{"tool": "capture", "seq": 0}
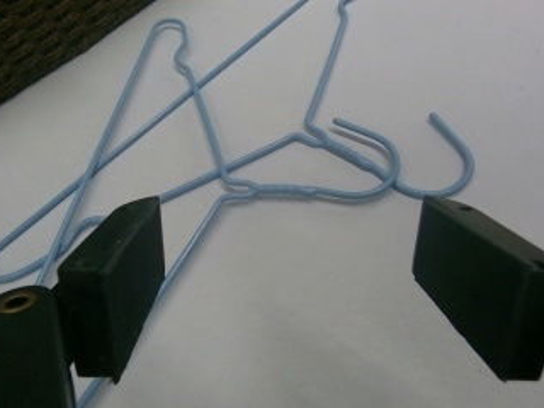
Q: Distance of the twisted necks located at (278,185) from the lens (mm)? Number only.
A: 219
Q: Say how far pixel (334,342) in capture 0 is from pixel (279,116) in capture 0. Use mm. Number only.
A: 152
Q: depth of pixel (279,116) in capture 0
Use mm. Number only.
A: 255
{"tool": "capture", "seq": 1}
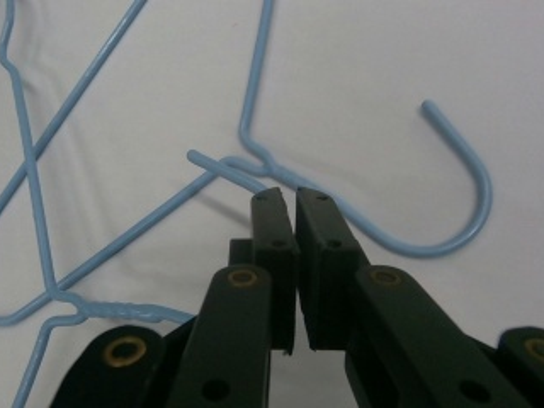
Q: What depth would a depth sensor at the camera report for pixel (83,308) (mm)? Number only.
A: 164
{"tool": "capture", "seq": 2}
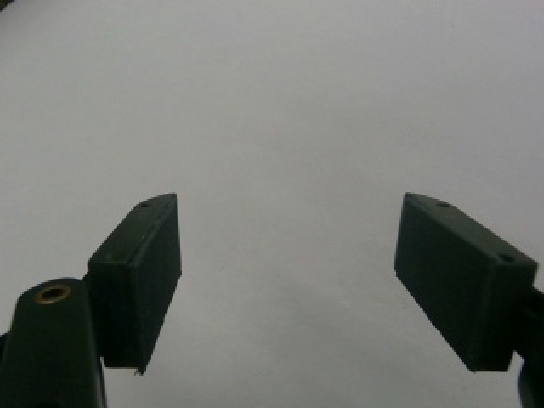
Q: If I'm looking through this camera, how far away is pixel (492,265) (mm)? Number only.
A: 69
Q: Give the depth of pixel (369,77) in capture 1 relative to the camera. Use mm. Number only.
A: 161
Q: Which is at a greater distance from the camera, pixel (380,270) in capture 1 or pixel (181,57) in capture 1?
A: pixel (181,57) in capture 1
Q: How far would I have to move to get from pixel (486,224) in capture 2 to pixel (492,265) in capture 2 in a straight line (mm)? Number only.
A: 110
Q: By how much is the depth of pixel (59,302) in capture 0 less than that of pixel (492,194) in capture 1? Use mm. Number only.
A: 74
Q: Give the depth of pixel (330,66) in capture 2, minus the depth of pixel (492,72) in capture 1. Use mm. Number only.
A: 71
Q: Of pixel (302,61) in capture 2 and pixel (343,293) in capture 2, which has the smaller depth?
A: pixel (343,293) in capture 2
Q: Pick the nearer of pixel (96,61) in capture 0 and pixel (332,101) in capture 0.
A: pixel (332,101) in capture 0
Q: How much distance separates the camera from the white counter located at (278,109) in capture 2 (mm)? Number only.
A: 211
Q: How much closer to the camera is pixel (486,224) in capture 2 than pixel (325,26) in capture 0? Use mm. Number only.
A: 139
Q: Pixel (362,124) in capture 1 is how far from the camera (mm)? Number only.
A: 157
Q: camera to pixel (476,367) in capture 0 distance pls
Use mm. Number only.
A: 156
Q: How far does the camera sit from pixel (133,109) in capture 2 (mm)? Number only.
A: 227
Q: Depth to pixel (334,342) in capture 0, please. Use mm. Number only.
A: 169
